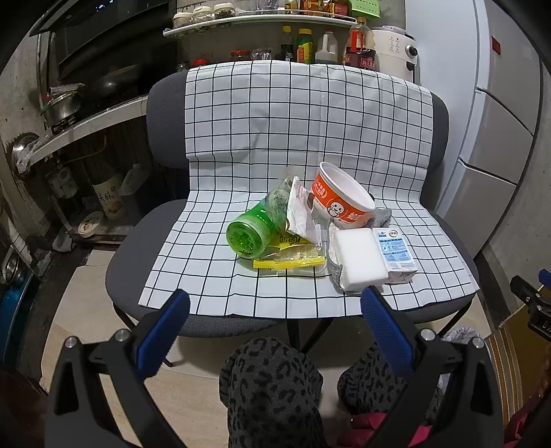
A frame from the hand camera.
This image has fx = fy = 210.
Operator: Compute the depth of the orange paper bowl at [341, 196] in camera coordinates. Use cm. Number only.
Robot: 37.0
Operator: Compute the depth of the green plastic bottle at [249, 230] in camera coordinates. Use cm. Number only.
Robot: 31.8
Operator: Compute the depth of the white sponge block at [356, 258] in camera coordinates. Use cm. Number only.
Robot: 31.9
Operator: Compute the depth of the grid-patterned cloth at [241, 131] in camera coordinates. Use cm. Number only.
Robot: 48.1
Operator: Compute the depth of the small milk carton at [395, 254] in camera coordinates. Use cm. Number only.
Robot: 34.7
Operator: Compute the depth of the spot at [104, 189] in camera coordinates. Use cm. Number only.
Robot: 90.9
